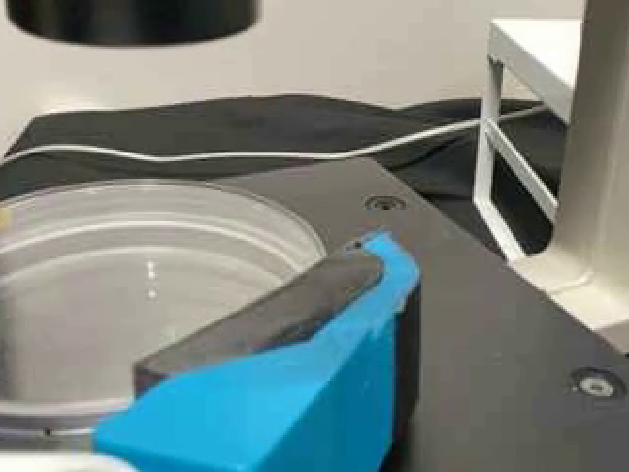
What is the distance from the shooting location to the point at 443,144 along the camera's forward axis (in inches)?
30.74

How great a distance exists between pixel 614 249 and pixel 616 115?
4.1cm

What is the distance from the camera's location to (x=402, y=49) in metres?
0.85

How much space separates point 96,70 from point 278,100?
171 mm

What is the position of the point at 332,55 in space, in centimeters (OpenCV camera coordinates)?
(1.8, -17.6, 84.2)

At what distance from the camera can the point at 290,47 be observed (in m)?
0.83

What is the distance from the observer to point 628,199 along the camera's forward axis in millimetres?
250

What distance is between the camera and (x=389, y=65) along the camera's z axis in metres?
0.85

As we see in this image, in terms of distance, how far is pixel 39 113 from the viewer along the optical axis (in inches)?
32.51

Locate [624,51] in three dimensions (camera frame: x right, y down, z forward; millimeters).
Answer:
(87, -52, 238)

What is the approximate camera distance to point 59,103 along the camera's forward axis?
0.82 metres

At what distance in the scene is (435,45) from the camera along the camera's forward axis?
2.795ft

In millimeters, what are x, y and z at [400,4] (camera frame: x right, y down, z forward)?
(83, -223, 828)

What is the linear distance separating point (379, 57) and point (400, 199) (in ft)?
1.96

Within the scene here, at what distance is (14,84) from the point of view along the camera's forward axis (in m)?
0.81
